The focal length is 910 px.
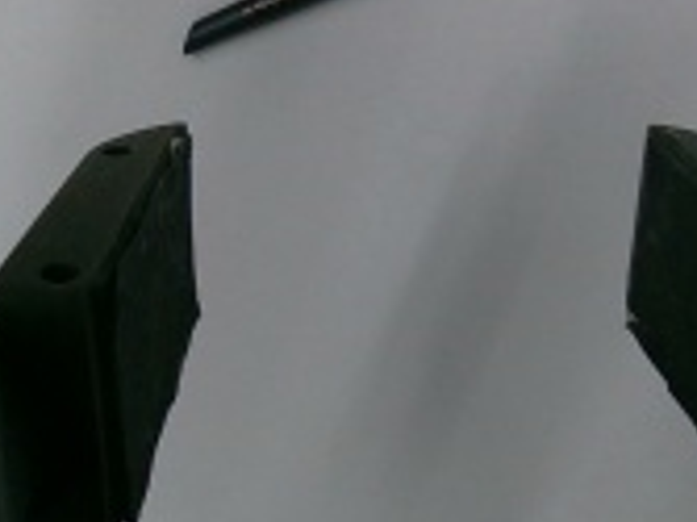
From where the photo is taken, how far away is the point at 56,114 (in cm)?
17.9

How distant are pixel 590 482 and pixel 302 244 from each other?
2.70 inches

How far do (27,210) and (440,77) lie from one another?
89 millimetres

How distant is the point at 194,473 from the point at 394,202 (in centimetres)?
7.1

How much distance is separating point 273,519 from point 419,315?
53 millimetres

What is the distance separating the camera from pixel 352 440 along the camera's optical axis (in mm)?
178

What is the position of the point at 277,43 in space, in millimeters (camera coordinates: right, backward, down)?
(-13, -165, -40)

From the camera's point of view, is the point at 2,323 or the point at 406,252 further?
the point at 406,252

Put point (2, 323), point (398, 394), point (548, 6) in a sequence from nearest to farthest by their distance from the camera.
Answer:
point (2, 323) < point (548, 6) < point (398, 394)

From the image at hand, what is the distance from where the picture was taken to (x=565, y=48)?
15.2 cm

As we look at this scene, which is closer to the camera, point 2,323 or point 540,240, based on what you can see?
point 2,323

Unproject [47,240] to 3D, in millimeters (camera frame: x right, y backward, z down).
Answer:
(-27, -82, -2)

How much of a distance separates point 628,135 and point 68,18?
0.354ft

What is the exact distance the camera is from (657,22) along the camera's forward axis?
148 millimetres

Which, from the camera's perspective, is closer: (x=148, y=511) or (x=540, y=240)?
(x=540, y=240)

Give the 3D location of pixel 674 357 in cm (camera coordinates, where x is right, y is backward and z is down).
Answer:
(3.6, -10.1, 1.1)

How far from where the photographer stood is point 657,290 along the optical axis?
10.5cm

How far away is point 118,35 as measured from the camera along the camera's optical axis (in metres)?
0.172

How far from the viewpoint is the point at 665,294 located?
0.336 feet

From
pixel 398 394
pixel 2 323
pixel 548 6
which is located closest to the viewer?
pixel 2 323

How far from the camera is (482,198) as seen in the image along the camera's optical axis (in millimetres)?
162

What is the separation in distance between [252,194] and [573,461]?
0.077 meters

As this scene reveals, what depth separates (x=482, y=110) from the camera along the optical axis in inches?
6.23
